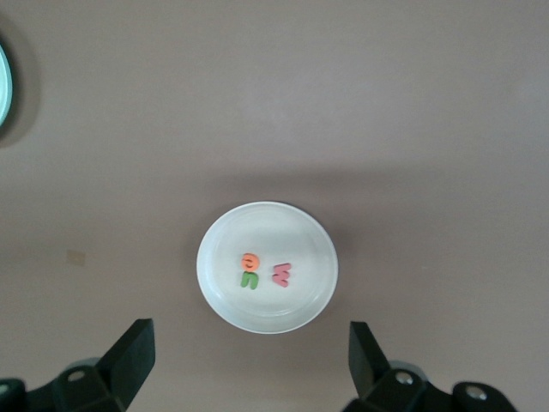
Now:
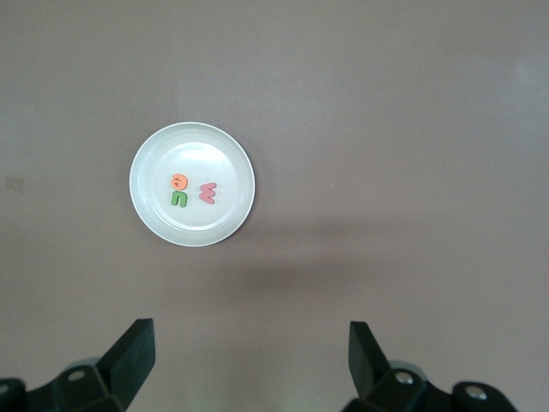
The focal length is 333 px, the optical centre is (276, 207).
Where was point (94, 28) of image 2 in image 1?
[158, 92]
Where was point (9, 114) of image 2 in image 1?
[69, 185]
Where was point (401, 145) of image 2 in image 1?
[512, 225]
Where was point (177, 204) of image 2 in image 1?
[247, 286]
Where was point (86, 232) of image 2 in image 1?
[148, 309]
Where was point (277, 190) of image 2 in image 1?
[360, 273]
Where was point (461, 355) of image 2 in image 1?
out of view
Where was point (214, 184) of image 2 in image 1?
[289, 265]
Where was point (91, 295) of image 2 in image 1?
[153, 372]
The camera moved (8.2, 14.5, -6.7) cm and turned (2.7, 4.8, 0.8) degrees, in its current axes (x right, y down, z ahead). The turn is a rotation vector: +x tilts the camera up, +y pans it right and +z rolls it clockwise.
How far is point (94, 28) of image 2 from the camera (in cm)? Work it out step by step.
Match in image 1: (158, 92)
Lens distortion: small
Corrected for the turn = (158, 92) rotated by (-2.7, -4.8, -0.8) degrees = (126, 108)
Parallax in y = 108 − 28 = 80 px
Pixels from centre = 108 − 207 = -99 px
Depth = (focal length × move down − pixels from centre × move ahead) ÷ parallax = (333 × 14.5 − (-99) × (-6.7)) ÷ 80 = (4828.5 − 663.3) ÷ 80 = 4165.2 ÷ 80 = 52.1 cm
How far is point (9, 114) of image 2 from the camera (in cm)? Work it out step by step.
Match in image 1: (69, 185)
Lens distortion: small
Corrected for the turn = (69, 185) rotated by (-2.7, -4.8, -0.8) degrees = (28, 203)
Parallax in y = 203 − 114 = 89 px
Pixels from centre = 203 − 207 = -4 px
Depth = (focal length × move down − pixels from centre × move ahead) ÷ parallax = (333 × 14.5 − (-4) × (-6.7)) ÷ 89 = (4828.5 − 26.8) ÷ 89 = 4801.7 ÷ 89 = 54.0 cm
